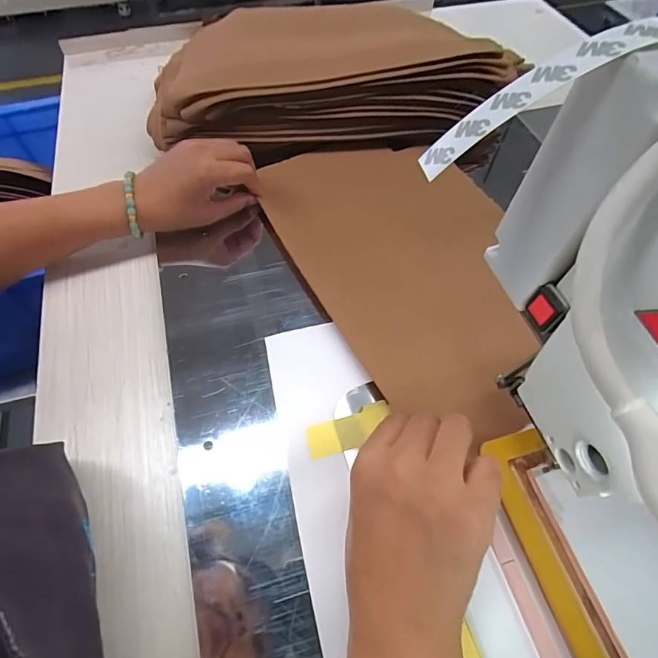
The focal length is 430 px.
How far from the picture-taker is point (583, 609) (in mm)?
269

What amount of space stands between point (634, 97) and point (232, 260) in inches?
14.97

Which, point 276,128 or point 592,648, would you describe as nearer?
point 592,648

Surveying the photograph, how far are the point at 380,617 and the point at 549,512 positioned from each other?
0.471 ft

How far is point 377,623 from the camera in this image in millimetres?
222

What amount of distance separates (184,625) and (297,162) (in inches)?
16.87

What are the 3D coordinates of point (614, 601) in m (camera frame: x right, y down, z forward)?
(0.180, 0.172, 0.295)

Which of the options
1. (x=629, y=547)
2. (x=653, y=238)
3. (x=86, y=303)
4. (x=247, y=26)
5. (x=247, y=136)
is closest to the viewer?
(x=653, y=238)

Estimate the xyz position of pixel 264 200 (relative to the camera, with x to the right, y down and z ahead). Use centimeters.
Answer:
(-6.8, -13.4, 43.1)

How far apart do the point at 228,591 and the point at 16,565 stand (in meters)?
0.400

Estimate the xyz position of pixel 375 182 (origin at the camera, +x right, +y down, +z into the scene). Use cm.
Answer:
(5.0, -16.4, 46.9)

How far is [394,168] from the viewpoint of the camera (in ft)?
1.581

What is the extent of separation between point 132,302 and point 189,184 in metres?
0.117

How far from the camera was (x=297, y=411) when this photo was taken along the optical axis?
331 mm

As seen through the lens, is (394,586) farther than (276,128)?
No

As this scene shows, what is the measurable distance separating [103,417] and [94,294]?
0.119 m

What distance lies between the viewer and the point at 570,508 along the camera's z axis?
1.041ft

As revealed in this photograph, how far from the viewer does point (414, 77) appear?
445 millimetres

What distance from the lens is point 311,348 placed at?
36.3 centimetres

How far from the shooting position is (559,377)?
23.1 cm

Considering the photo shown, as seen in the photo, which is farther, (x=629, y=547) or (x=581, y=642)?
(x=629, y=547)

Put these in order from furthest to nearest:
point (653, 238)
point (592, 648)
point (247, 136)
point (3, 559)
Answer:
point (247, 136)
point (592, 648)
point (3, 559)
point (653, 238)

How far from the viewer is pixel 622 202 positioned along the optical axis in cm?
14.0
